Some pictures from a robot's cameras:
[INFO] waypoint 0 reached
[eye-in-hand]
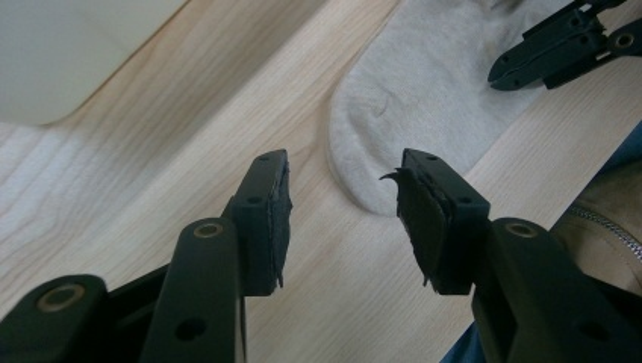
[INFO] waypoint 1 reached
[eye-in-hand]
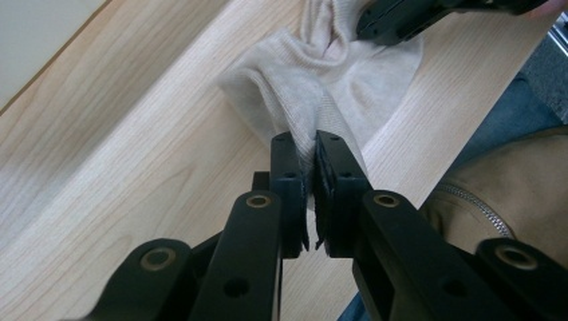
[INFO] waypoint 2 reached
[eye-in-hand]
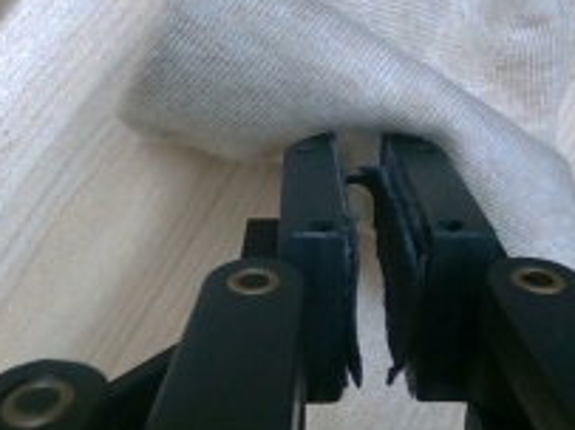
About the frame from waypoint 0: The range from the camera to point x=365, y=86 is 162 mm.
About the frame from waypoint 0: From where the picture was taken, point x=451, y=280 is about 82 mm away.
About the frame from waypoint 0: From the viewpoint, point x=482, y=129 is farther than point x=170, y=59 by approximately 23 mm.
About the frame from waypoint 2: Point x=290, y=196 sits 71 mm from the camera.
